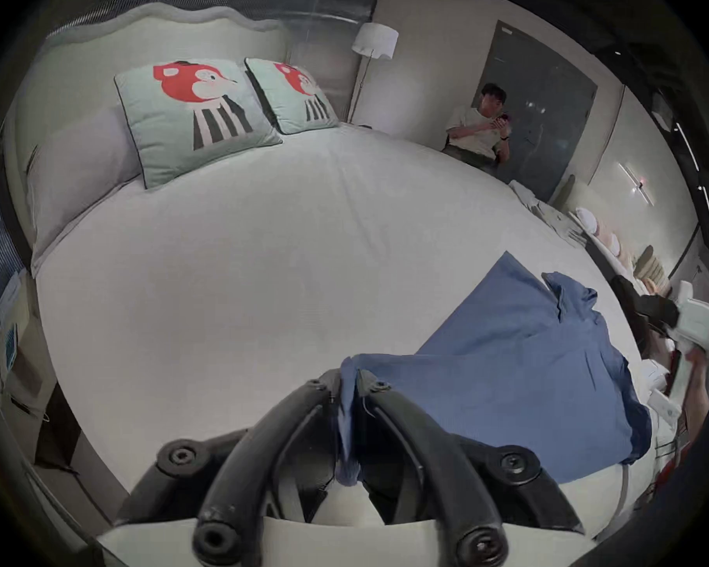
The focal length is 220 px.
Depth to the spot at (363, 197), please. Answer: 384 mm
From this vantage point, how far off is the spot at (499, 214)? Answer: 526 mm
Could you estimate how far the spot at (336, 239) is from the camera? Answer: 282 mm
